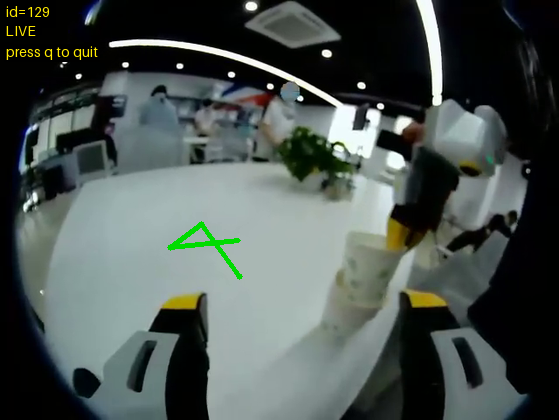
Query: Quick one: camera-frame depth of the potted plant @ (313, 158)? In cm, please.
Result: about 79.5 cm
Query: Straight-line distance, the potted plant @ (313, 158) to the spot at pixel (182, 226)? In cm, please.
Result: about 59.6 cm
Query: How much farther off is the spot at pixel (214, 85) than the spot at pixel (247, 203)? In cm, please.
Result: about 316.2 cm
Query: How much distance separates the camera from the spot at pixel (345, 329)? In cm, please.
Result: about 20.1 cm
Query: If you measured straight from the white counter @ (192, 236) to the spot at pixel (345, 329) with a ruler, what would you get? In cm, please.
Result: about 37.4 cm
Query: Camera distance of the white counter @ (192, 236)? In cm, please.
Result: about 38.6 cm
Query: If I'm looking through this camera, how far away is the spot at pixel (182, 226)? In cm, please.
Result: about 41.1 cm
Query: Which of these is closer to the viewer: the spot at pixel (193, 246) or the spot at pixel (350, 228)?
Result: the spot at pixel (193, 246)
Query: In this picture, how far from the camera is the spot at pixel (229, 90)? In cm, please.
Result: about 417.1 cm
